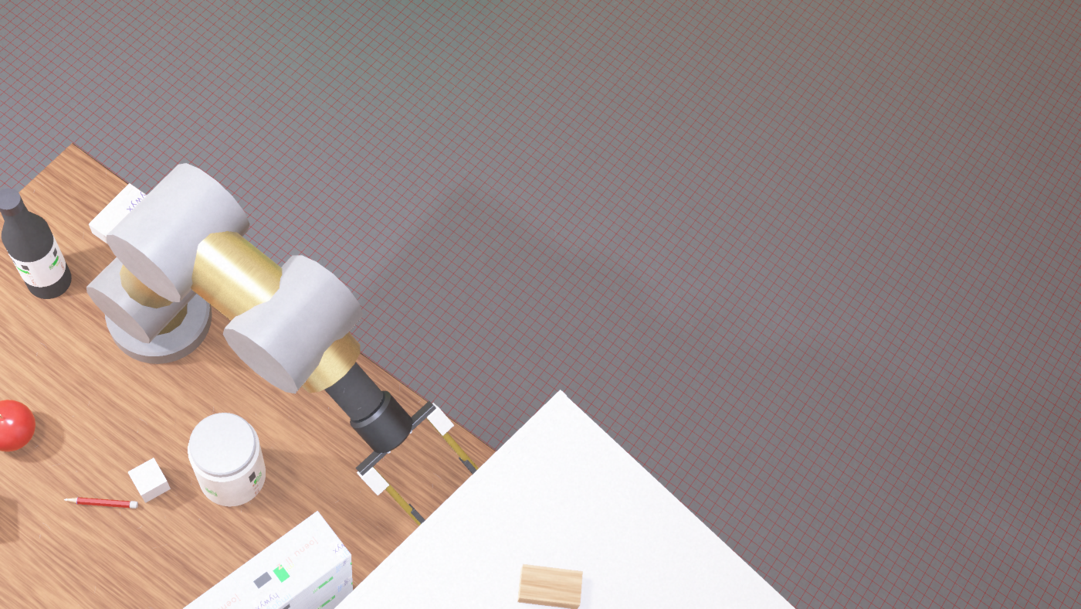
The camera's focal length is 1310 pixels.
Q: the depth at the block at pixel (550, 586)? Tell me briefly.
A: The block at pixel (550, 586) is at a depth of 1.19 m.
Q: So how far is the jar at pixel (227, 459) from the pencil at pixel (103, 502)? Tell me briefly.
A: From the jar at pixel (227, 459) to the pencil at pixel (103, 502) it is 0.21 m.
Q: How distant is the block at pixel (550, 586) from the bottle at pixel (32, 248)? Tell me briefly.
A: The bottle at pixel (32, 248) and the block at pixel (550, 586) are 0.88 m apart.
Q: Tell me if the bottle at pixel (32, 248) is beyond 2 m from the camera.
A: No
